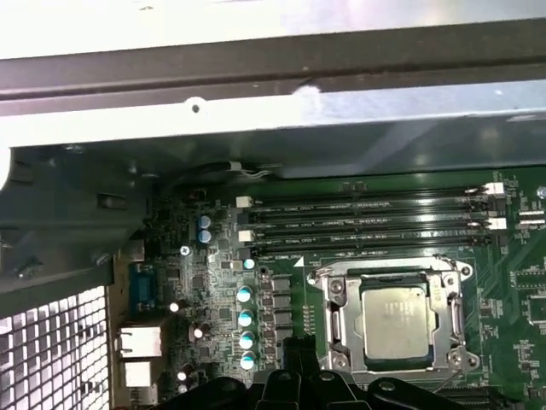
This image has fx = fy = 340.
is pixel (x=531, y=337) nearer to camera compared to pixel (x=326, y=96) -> no
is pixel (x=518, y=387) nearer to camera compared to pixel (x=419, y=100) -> no
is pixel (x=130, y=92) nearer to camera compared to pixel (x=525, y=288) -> yes
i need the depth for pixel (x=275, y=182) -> 21.7 cm
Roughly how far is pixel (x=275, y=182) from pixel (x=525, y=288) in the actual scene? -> 16.9 cm
